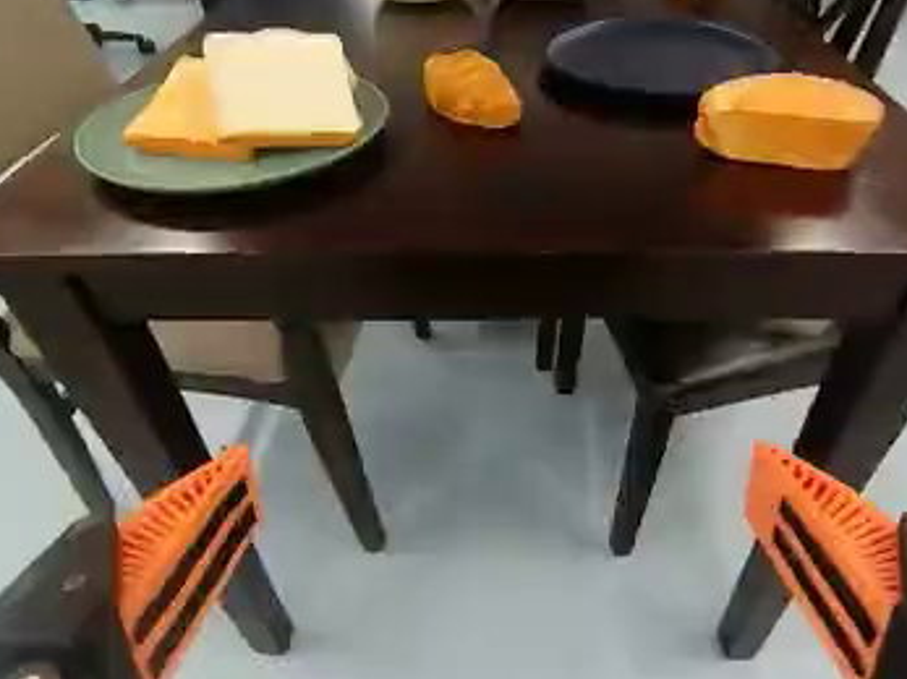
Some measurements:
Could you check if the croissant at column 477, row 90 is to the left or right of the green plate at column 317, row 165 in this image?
Right
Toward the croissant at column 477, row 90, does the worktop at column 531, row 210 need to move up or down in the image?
Up
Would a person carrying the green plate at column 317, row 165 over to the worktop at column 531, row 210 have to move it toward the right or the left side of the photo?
Right
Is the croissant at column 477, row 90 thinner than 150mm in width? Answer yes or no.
Yes
